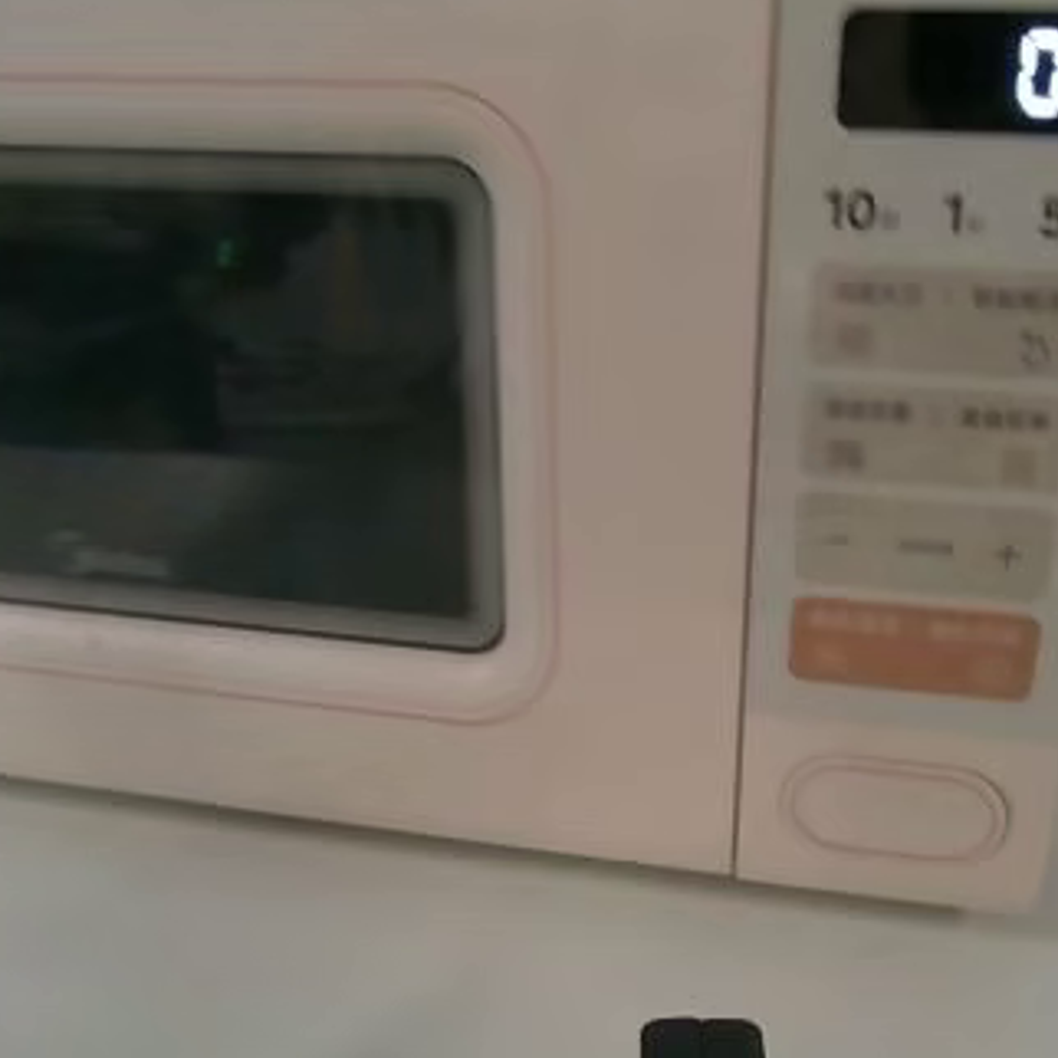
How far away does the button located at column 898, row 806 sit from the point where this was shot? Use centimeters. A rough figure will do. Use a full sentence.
In camera coordinates, the button located at column 898, row 806 has a depth of 33 cm.

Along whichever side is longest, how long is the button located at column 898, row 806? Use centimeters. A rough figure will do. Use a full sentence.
The longest measurement of the button located at column 898, row 806 is around 6 cm.

